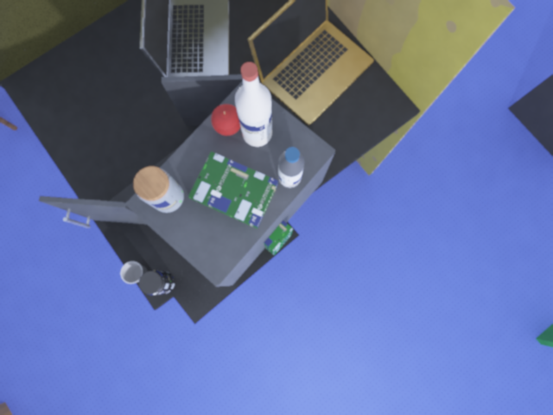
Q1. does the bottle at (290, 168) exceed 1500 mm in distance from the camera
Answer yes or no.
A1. No

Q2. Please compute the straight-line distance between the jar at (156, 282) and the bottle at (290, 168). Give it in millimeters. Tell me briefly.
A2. About 534 mm.

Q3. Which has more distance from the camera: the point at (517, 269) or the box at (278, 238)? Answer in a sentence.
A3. The farther one is the point at (517, 269).

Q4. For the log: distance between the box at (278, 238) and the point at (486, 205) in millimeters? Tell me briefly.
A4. Estimated: 1494 mm.

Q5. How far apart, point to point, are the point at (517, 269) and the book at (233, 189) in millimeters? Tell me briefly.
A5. Estimated: 1758 mm.

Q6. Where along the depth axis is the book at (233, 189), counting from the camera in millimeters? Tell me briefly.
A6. 955 mm, roughly.

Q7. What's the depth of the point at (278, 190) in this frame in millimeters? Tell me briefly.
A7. Roughly 982 mm from the viewpoint.

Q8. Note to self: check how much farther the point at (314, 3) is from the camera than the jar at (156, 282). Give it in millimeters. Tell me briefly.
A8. 177 mm.

